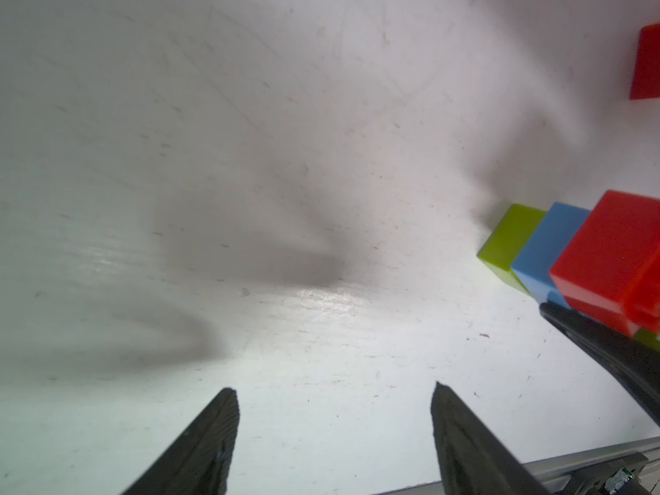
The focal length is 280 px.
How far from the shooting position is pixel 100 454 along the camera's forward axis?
107 millimetres

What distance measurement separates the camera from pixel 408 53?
9.4 centimetres

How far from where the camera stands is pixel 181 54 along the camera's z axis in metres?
0.075

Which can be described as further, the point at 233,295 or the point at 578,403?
the point at 578,403

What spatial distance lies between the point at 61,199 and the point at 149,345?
2.01 inches

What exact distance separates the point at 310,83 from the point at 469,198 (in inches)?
3.33

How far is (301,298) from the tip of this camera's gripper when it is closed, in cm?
3.8

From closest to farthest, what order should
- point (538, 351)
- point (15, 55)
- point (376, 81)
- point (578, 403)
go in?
point (15, 55) < point (376, 81) < point (538, 351) < point (578, 403)

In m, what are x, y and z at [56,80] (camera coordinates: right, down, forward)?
(-0.067, -0.039, 0.069)

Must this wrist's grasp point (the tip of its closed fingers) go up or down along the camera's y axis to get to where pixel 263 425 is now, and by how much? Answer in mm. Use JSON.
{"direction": "down", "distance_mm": 28}

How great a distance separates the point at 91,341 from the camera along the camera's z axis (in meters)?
0.092

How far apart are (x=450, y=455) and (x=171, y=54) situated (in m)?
0.132

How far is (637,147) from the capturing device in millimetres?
156

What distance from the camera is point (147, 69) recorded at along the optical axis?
0.243 feet

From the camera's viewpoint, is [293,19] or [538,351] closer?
[293,19]

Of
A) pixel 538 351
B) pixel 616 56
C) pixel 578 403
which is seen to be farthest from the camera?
pixel 578 403

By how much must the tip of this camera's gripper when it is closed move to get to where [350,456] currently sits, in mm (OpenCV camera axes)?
(10, 65, 66)

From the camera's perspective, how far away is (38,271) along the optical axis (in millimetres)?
81

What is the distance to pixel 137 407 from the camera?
0.106 m

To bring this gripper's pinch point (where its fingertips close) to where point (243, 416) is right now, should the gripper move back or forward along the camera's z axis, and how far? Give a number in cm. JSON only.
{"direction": "forward", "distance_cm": 2.9}

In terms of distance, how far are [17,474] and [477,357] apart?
213 millimetres

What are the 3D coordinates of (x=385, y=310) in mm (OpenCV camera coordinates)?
(26, 28, 132)

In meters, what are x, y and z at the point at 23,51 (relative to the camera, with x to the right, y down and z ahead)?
(-0.072, -0.043, 0.066)

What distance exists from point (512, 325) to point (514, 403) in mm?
78

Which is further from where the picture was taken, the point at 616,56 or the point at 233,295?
the point at 616,56

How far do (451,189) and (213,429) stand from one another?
11.9cm

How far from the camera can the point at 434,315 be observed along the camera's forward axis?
0.476 feet
